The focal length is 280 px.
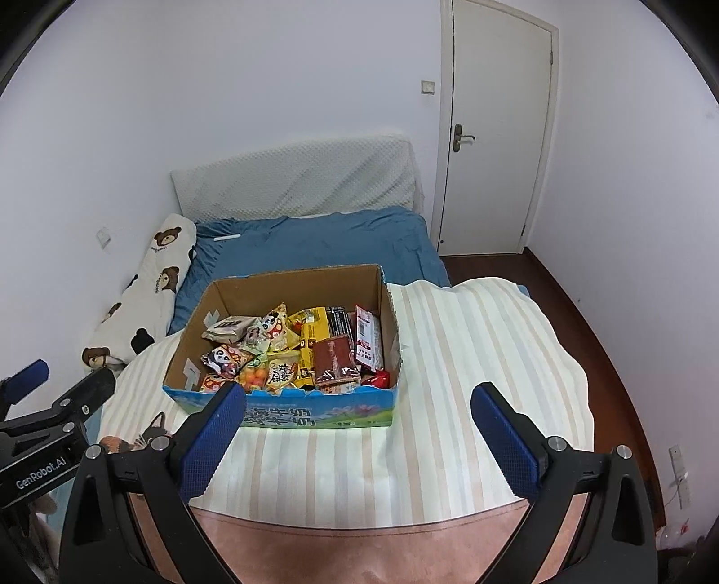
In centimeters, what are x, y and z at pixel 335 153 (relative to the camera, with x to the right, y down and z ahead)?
(-12.5, -73.9, 116.8)

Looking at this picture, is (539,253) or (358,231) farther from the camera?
(539,253)

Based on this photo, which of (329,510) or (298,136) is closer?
(329,510)

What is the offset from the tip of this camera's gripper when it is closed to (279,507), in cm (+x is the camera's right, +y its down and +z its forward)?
(-9.2, 18.9, 10.5)

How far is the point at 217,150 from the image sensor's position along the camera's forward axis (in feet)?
3.780

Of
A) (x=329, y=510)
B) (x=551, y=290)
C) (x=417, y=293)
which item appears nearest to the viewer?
(x=329, y=510)

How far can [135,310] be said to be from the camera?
2.496 feet

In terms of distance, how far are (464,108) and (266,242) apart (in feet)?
3.881

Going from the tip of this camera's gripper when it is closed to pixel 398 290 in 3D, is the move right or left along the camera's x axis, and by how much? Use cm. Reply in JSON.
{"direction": "right", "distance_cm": 7.3}

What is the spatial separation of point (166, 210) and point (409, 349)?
1530 mm

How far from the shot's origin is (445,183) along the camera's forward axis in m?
1.341

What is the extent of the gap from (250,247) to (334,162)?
57.7cm

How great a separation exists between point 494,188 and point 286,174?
1.184 metres

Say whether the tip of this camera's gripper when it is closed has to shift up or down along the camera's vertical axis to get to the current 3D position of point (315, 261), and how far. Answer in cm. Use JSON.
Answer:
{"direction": "up", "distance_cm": 20.4}

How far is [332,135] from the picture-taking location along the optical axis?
114.8cm

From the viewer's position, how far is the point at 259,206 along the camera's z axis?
4.407 ft

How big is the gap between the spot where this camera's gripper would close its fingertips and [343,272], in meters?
0.266

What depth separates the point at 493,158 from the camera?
4.039ft

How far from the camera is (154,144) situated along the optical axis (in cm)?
97.1

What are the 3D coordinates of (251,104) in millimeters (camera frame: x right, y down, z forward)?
(-550, -1014, 1009)

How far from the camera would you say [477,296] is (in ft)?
1.718

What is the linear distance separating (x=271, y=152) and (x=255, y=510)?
1.426 metres

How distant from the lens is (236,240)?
124.1 cm

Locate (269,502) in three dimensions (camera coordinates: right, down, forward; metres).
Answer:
(-0.104, 0.223, 0.238)

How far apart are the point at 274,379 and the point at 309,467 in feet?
0.378

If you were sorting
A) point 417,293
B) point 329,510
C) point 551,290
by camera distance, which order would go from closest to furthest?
point 329,510 → point 417,293 → point 551,290
